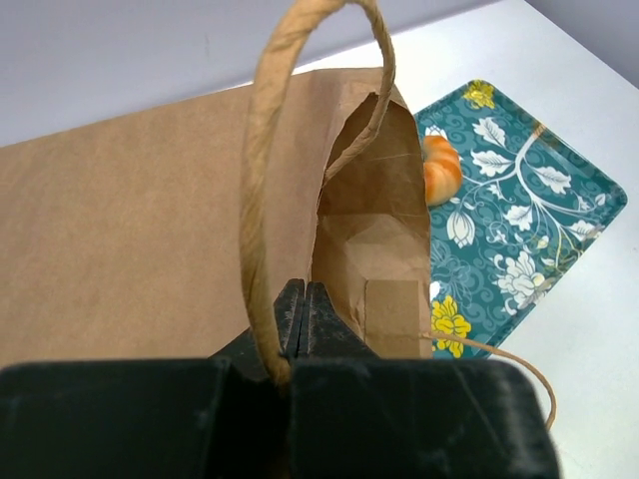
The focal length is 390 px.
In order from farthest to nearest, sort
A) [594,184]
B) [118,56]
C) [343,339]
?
[594,184]
[118,56]
[343,339]

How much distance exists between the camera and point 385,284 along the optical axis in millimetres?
287

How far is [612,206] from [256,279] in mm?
590

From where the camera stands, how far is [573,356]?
401mm

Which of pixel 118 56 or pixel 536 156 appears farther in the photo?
pixel 536 156

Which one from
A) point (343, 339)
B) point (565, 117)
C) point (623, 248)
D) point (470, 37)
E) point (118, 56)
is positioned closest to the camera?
point (343, 339)

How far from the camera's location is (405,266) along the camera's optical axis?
0.942 ft

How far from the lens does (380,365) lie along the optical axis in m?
0.035

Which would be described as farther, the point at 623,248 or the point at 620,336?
the point at 623,248

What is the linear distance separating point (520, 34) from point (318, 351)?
78.2 cm

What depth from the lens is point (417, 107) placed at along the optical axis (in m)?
0.545

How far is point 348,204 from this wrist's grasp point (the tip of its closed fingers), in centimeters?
13.3

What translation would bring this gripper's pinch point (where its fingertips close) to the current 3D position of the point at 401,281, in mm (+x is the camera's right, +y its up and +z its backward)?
(64, -11, -136)

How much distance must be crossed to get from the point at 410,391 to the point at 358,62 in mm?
614

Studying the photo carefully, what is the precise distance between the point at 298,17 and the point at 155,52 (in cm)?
43.8

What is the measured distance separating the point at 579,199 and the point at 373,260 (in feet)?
1.219

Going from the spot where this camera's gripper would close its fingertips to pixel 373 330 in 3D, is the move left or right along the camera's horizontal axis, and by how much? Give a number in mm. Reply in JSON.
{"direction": "right", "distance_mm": 43}

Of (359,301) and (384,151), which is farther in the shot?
(359,301)

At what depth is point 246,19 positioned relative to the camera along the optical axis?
0.454 metres

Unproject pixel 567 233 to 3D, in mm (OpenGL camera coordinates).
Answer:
(299, 15, -473)

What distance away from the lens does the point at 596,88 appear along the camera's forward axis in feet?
2.049

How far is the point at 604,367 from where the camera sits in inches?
15.76

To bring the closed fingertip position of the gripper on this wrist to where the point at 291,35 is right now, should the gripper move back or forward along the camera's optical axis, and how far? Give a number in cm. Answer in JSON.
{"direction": "back", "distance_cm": 8.8}

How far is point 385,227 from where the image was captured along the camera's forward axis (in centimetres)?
28.7

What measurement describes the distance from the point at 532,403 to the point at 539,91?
697 mm

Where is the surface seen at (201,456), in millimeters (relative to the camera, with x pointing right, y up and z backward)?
(-10, -18, -33)

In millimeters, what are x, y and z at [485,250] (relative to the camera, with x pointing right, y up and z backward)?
(186, -7, -443)
